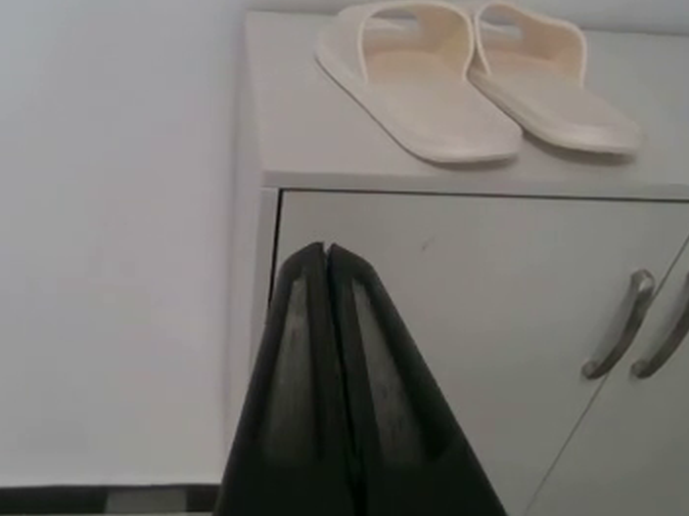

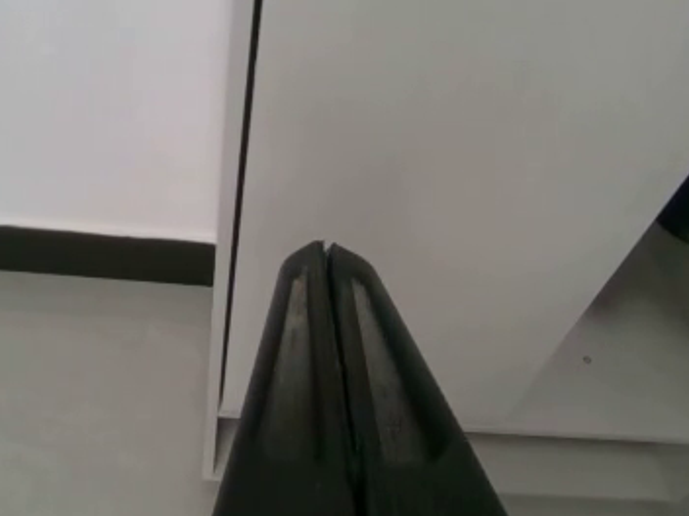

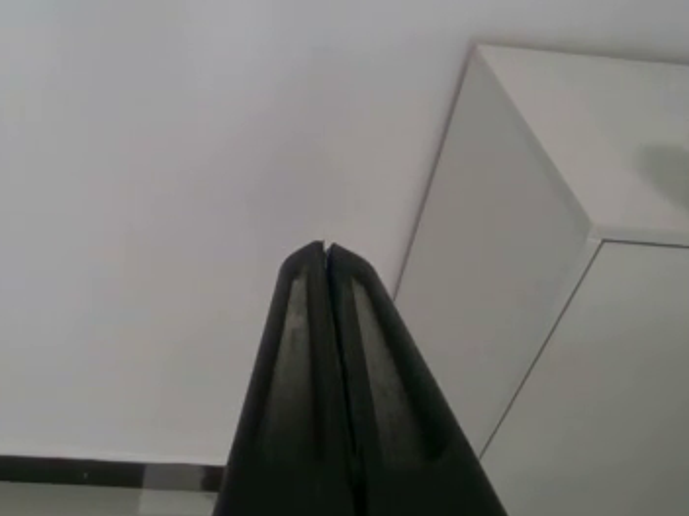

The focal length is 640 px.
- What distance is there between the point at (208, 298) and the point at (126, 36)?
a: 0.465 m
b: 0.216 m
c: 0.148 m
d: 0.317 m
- d
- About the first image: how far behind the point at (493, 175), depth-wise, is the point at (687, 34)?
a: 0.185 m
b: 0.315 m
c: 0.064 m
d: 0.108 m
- b
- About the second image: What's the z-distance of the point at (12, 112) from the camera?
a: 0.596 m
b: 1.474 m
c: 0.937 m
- a
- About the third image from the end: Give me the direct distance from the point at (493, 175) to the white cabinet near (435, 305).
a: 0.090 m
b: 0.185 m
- a
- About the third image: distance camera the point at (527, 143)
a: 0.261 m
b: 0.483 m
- b
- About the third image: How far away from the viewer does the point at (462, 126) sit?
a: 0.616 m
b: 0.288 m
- a
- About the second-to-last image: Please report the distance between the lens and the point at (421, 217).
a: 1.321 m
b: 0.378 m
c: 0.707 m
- b
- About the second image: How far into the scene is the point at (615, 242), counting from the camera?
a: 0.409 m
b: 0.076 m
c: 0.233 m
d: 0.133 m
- a
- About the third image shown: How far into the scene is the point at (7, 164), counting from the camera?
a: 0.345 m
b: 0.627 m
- b
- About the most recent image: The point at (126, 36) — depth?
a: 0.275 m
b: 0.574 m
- b
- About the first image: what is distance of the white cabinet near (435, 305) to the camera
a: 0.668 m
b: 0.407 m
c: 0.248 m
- b
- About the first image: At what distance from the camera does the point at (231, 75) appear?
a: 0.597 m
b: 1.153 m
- a
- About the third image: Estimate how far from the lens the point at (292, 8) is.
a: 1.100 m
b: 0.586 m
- b
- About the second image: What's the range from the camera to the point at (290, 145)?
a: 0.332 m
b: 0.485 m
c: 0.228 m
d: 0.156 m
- a
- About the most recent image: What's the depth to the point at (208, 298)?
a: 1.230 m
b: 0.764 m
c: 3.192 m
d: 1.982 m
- b
